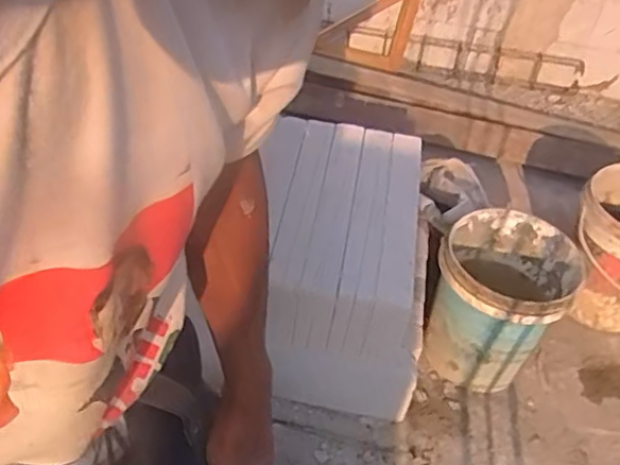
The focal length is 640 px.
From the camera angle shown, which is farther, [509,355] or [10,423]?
[509,355]

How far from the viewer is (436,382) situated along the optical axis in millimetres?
1600

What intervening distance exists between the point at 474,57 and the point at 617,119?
0.584 meters

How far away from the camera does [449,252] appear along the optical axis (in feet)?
4.743

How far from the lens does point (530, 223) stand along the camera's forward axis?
60.94 inches

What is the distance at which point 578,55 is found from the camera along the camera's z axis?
2493 mm

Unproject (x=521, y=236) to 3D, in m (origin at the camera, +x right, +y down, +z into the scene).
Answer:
(0.507, 0.009, 1.561)

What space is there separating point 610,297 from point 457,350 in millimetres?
461

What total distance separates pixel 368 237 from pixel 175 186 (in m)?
1.145

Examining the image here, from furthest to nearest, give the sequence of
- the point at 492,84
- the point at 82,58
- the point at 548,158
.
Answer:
the point at 492,84
the point at 548,158
the point at 82,58

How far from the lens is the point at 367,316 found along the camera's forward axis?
1.281 meters

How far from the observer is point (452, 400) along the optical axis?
156.6 cm

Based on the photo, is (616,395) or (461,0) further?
(461,0)

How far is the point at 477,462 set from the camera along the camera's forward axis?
1467 mm

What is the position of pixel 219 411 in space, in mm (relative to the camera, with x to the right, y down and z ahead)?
(-85, 168, 597)

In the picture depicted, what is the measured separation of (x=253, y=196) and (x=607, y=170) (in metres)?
1.543

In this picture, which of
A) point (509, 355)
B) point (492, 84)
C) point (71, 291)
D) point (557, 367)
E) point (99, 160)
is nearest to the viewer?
point (99, 160)

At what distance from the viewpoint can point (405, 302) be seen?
1.284 m

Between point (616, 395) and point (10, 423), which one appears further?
point (616, 395)

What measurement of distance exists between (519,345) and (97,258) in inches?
53.34

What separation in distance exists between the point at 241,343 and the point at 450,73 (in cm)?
224.1

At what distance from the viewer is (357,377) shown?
1485mm

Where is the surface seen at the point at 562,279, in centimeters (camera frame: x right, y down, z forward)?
(58.2, 10.9, 151.0)
